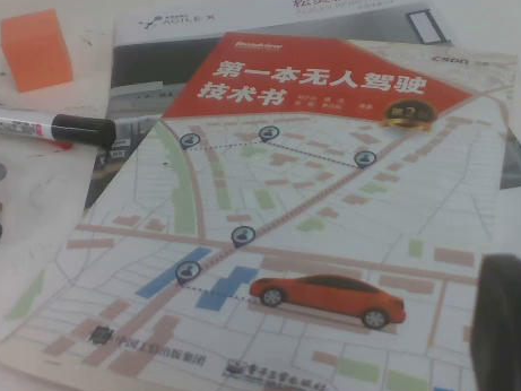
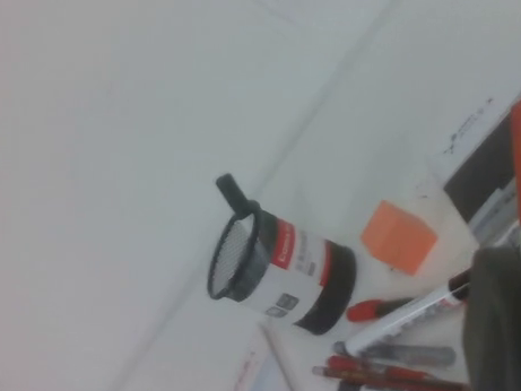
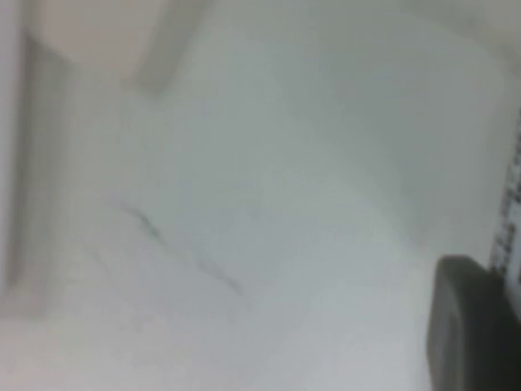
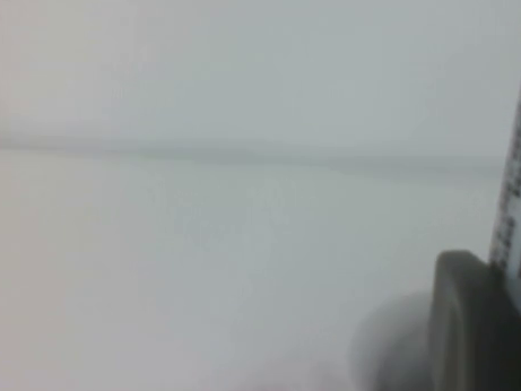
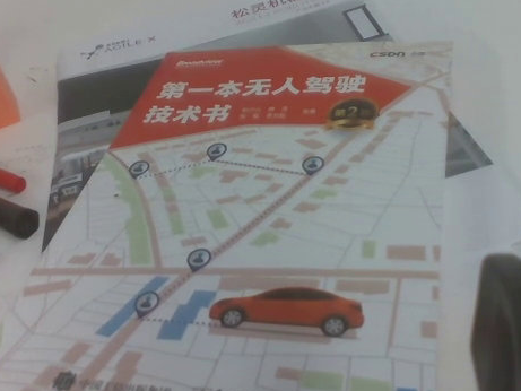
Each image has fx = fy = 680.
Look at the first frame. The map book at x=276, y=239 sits 0.294 meters from the camera.
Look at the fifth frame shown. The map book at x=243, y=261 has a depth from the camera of 0.291 meters.
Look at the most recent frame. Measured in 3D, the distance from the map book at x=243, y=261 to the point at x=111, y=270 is 0.061 meters.
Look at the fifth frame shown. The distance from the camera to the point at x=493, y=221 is 0.300 meters.
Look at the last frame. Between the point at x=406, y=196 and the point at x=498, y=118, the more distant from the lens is the point at x=498, y=118.
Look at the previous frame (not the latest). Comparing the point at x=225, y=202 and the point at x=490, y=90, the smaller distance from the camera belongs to the point at x=490, y=90.
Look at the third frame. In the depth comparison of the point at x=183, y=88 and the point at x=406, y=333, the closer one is the point at x=183, y=88.
